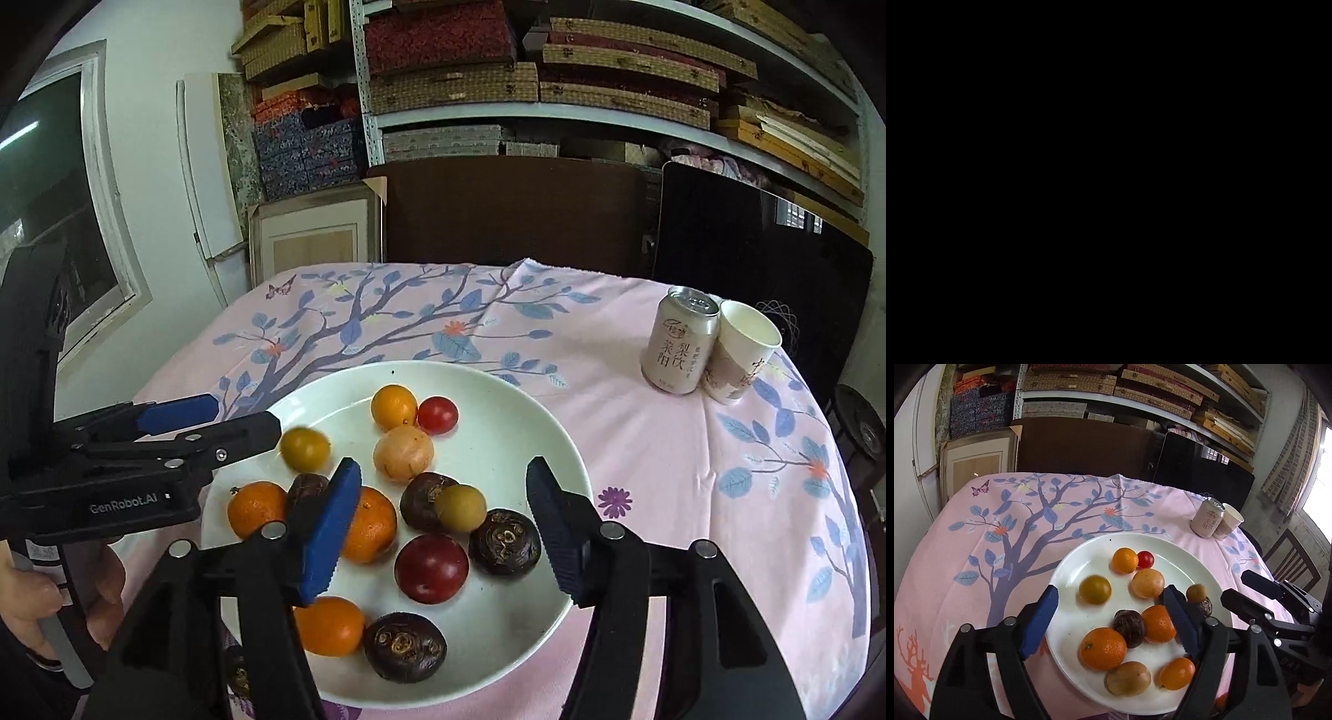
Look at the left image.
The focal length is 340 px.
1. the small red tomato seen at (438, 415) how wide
3.1 cm
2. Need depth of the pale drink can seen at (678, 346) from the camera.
25.0 cm
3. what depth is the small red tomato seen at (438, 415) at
25.3 cm
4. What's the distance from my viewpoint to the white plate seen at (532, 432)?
23.5 cm
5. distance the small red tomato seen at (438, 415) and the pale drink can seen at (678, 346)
21.9 cm
